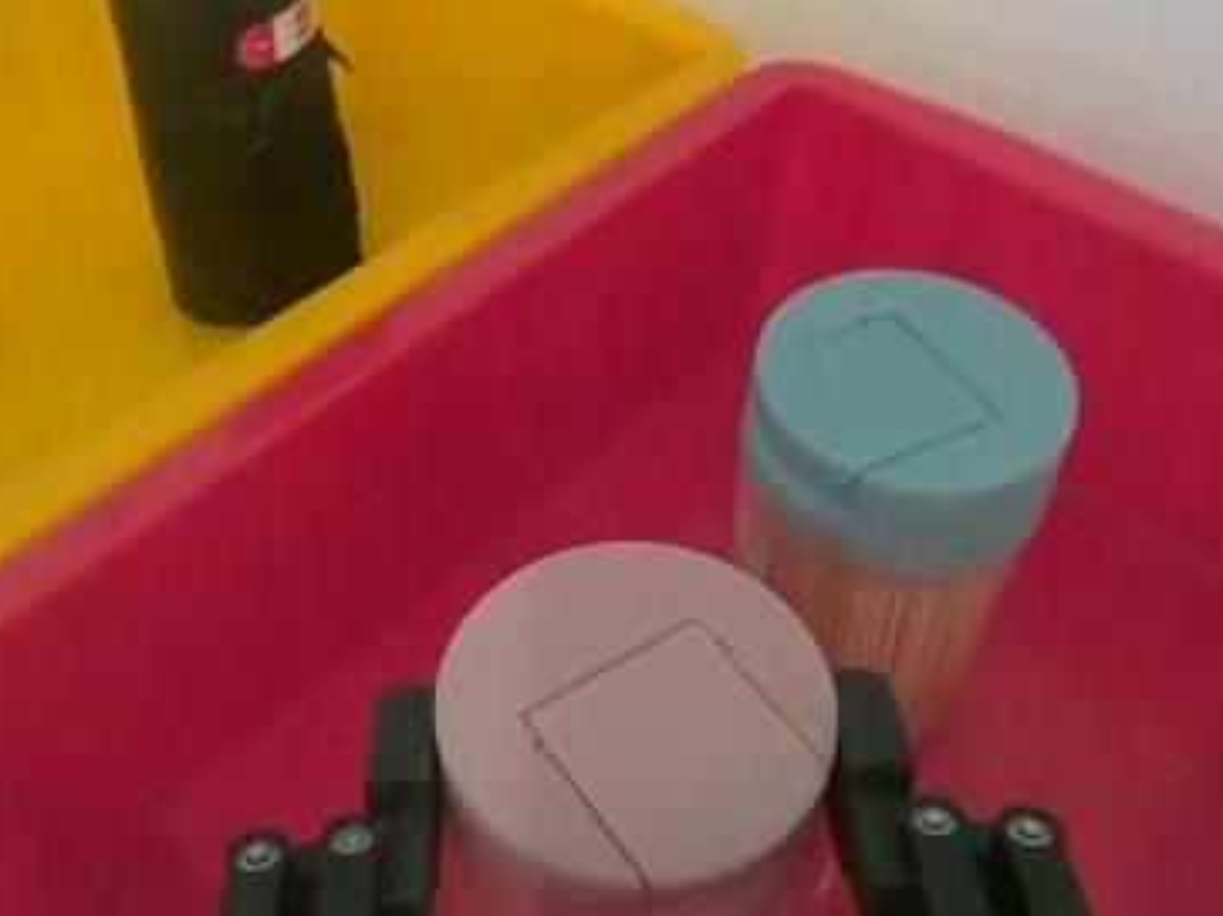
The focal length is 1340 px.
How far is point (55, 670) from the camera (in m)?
0.198
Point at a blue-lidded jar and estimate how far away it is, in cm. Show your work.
Location: (907, 414)
Endpoints: (749, 414), (1018, 549)
Span in pixels = sqrt((1018 - 749)^2 + (549 - 414)^2) = 301 px
True span: about 4.5 cm
Depth = focal length * true span / span in pixels = 1340 * 4.5 / 301 = 20.0 cm
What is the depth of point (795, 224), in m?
0.299
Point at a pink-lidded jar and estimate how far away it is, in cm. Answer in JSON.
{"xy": [633, 718], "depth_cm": 16.0}
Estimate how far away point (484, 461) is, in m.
0.261
